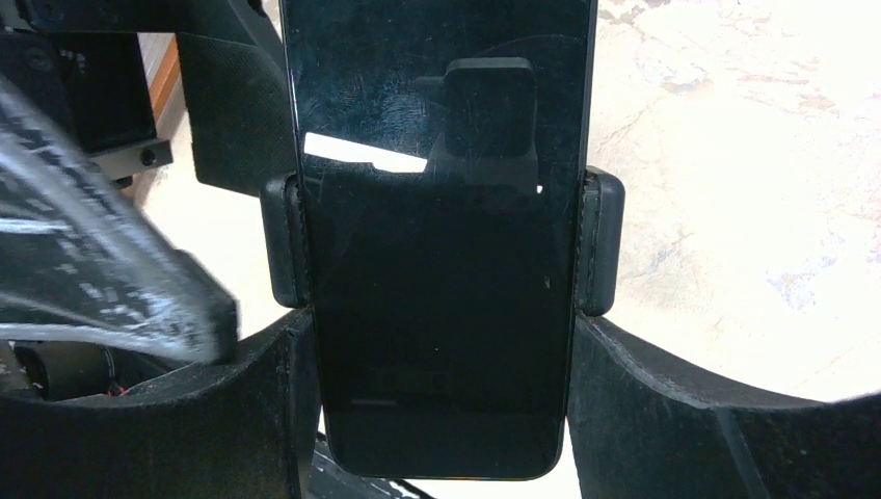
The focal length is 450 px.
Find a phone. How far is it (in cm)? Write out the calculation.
Pixel: (442, 85)
Opposite edges: (306, 239), (577, 239)
Size in the image = 577 - 306 = 271 px
True size ≈ 6.8 cm
Depth = focal length * true size / size in the image = 450 * 6.8 / 271 = 11.3 cm
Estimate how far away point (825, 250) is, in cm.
29.1
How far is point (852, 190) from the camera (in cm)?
28.9
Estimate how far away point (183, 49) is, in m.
0.15
